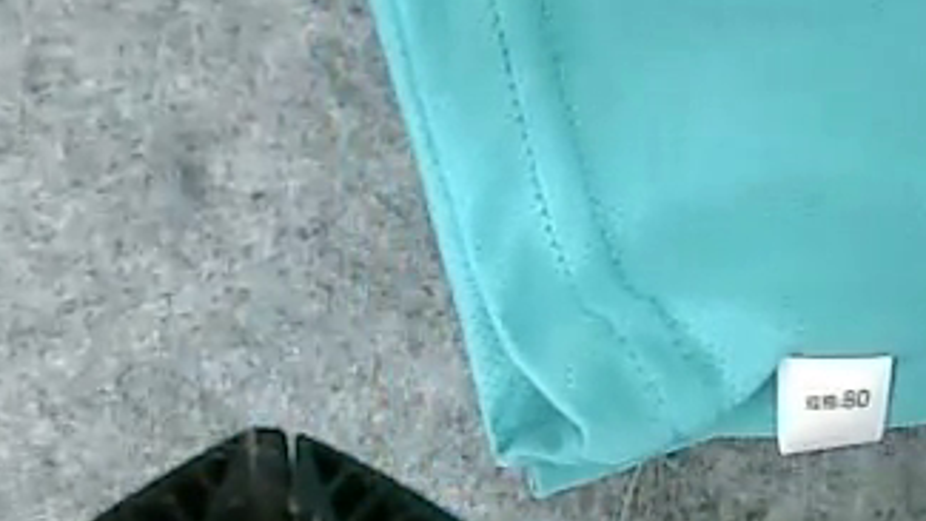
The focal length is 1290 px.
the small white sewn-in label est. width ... 17 millimeters
